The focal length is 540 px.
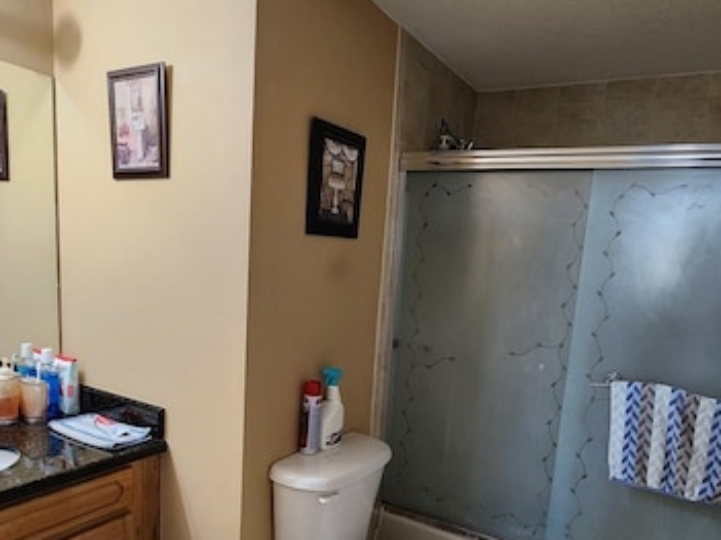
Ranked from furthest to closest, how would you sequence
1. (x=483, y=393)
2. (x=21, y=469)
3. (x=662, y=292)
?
(x=483, y=393) > (x=662, y=292) > (x=21, y=469)

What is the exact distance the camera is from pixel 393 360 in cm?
209

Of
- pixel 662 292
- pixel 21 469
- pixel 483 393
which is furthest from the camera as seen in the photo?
pixel 483 393

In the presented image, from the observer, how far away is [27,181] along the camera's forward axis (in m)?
1.85

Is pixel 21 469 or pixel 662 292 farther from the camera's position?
pixel 662 292

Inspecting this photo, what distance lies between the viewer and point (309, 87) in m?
1.62

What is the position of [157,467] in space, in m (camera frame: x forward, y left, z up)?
(1.62, 0.62, -0.61)

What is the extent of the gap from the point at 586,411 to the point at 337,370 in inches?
33.3

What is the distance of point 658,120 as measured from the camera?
216cm

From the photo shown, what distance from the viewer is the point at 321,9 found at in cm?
165

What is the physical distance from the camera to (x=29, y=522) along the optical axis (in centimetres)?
130

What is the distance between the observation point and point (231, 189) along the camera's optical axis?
147 centimetres

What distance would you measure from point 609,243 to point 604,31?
0.70 m

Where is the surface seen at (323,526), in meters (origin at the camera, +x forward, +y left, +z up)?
(1.53, 0.11, -0.77)

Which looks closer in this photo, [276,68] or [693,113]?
[276,68]

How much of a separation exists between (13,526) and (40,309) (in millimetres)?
780

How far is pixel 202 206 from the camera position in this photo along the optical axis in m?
1.53

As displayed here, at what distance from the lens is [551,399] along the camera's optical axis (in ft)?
5.92

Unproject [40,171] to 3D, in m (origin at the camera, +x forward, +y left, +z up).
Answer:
(1.86, 1.01, 0.29)

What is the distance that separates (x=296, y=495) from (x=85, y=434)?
65 centimetres

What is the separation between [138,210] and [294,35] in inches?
25.9

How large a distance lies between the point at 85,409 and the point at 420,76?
5.39 ft
